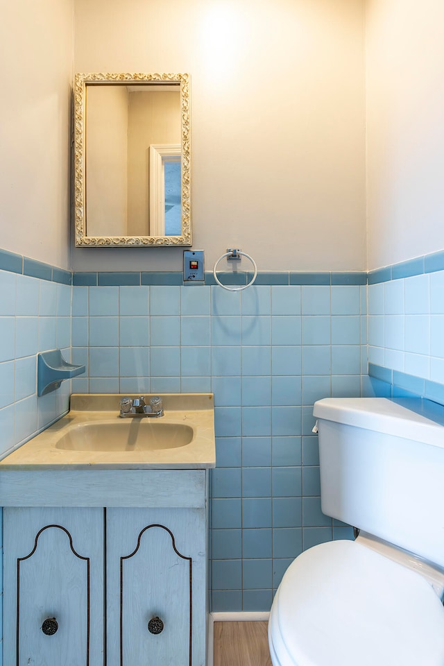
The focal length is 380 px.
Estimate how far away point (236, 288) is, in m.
1.445
